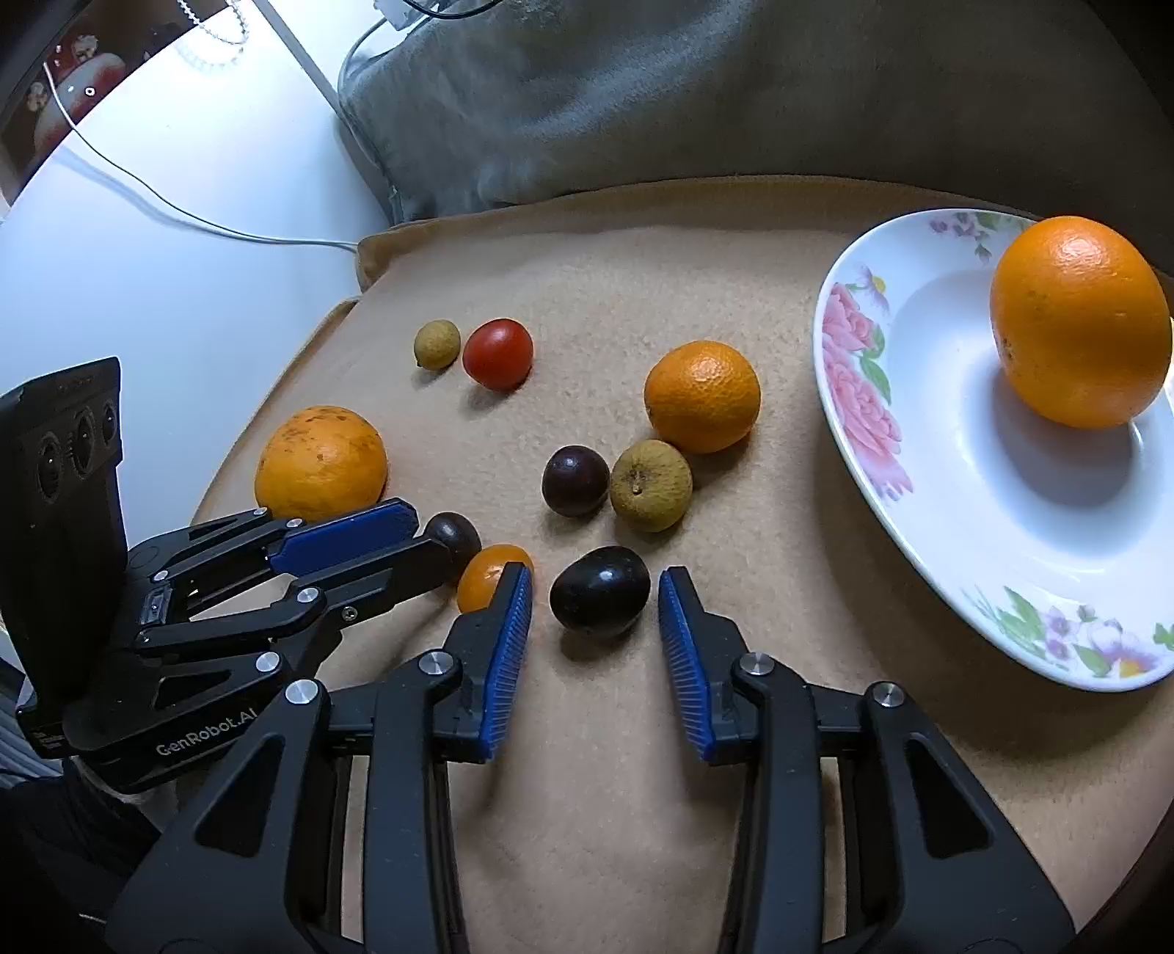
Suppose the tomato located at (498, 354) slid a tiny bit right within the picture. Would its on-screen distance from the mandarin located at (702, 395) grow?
no
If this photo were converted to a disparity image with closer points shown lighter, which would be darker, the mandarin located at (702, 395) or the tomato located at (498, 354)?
the tomato
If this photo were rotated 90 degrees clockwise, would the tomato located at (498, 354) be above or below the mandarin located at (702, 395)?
above
